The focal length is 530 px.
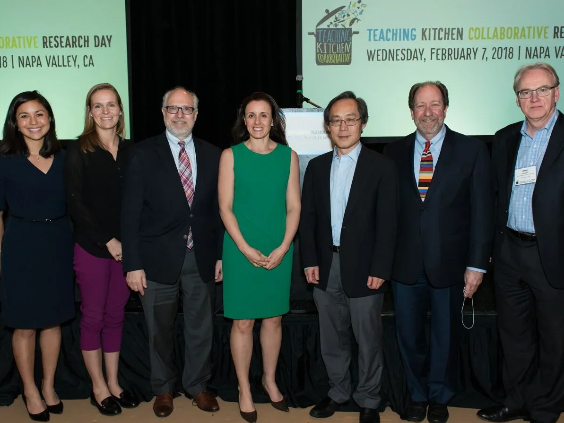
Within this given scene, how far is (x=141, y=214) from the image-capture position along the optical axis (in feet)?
8.30

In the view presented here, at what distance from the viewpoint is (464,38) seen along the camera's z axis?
4748 mm

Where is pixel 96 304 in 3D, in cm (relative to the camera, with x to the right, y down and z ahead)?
(-91, 46, 262)

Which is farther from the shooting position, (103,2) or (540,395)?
(103,2)

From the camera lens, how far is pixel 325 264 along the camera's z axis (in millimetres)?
2475

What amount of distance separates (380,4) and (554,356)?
3.47 metres

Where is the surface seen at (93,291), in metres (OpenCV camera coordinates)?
(-0.92, 0.39, 2.61)

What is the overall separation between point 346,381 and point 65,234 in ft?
5.14

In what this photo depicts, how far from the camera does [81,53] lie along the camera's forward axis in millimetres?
5023

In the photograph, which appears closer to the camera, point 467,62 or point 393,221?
point 393,221

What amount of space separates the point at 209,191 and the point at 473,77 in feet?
10.7

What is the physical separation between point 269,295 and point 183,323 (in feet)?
2.31

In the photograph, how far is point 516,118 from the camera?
4.87 metres

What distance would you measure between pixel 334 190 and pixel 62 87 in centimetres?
367

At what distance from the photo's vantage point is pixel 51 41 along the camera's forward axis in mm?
5019

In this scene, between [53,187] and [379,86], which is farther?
[379,86]

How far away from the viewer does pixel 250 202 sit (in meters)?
2.47

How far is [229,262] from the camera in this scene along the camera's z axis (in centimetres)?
254

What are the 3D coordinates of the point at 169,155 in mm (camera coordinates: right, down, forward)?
(-529, -265, 2523)

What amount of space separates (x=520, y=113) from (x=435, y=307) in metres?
3.08

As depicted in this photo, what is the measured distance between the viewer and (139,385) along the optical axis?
3016mm
